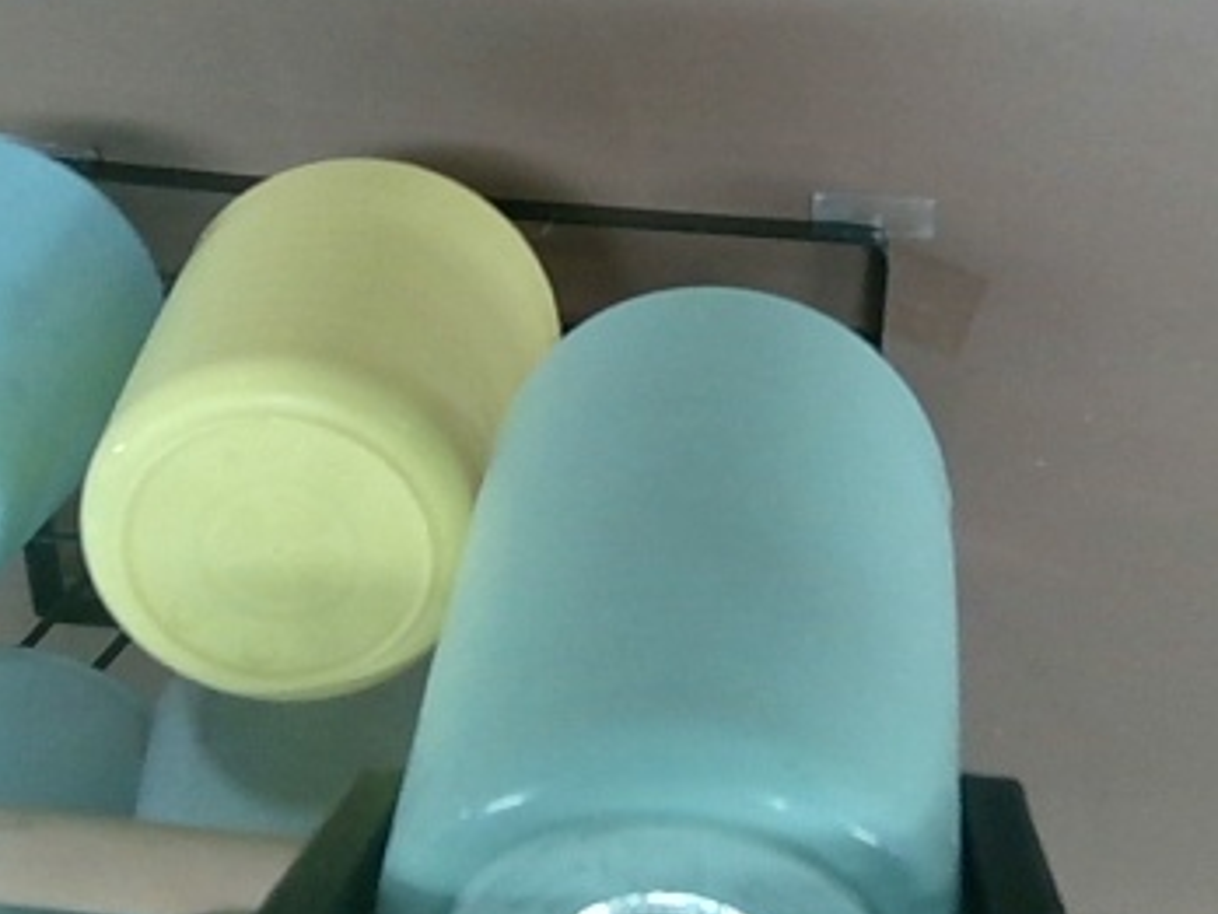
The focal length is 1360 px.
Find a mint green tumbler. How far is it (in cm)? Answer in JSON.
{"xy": [673, 884], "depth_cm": 12.4}
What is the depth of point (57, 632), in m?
0.388
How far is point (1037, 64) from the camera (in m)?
0.327
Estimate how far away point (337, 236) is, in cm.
22.6
